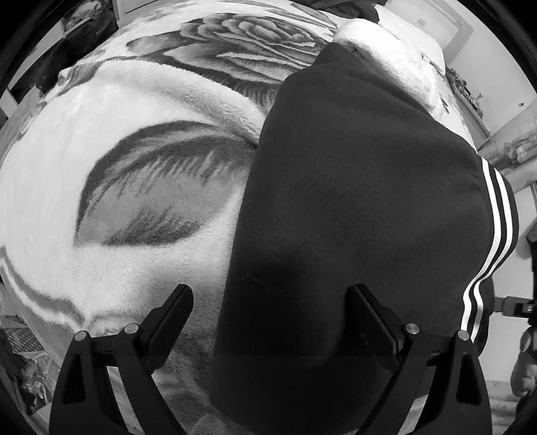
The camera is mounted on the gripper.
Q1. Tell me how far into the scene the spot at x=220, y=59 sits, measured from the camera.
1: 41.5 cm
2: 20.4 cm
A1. 2

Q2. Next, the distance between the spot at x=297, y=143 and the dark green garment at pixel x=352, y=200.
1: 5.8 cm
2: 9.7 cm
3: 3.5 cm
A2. 1

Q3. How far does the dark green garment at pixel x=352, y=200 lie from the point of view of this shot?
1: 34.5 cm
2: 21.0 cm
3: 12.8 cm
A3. 3

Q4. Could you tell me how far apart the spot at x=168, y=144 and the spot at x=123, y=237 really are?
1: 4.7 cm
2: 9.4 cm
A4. 2

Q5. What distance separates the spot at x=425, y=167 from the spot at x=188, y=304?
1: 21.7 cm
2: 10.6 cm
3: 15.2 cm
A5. 1

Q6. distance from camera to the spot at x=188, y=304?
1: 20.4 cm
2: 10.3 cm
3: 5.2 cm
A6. 2

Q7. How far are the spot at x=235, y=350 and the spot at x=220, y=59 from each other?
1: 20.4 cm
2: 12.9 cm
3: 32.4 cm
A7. 3

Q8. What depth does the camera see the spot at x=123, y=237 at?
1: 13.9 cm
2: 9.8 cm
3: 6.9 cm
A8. 1

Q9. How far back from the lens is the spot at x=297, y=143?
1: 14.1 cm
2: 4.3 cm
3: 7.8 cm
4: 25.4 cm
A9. 1

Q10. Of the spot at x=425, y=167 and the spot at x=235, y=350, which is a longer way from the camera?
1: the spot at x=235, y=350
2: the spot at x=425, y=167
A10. 2

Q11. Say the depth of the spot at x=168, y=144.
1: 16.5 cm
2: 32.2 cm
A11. 1

